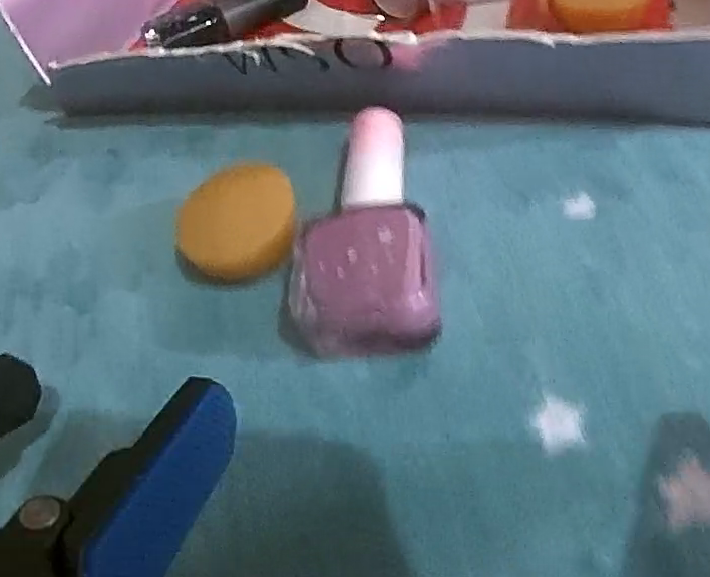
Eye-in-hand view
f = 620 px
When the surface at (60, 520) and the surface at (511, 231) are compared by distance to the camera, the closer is the surface at (60, 520).
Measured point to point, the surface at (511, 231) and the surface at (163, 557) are 120 millimeters apart.
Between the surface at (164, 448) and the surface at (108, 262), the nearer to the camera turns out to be the surface at (164, 448).
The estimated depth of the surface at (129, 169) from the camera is 230 millimeters.
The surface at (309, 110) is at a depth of 214 millimeters.
